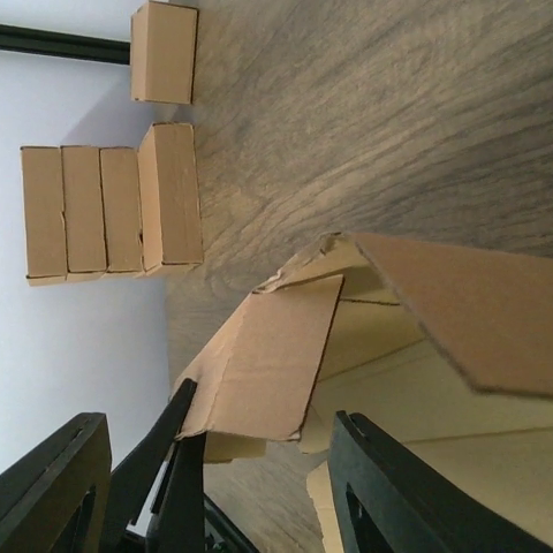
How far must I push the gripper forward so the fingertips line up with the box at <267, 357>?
about 3.0 cm
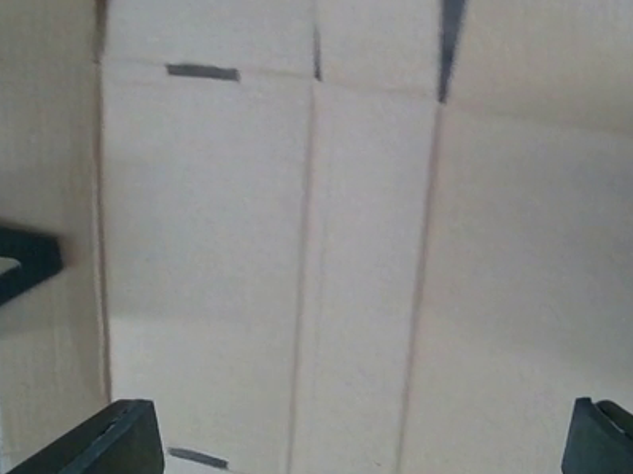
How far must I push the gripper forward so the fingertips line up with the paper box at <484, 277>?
about 11.4 cm
